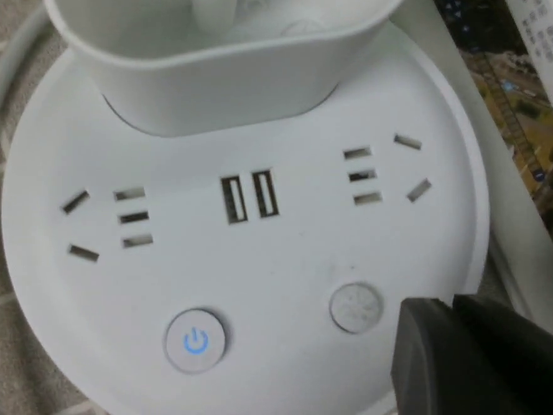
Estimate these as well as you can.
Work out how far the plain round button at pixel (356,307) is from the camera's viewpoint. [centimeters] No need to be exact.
15 centimeters

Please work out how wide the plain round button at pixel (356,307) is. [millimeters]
14 millimeters

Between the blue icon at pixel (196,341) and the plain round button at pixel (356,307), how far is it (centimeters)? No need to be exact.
4 centimeters

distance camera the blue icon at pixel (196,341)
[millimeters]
141 millimeters

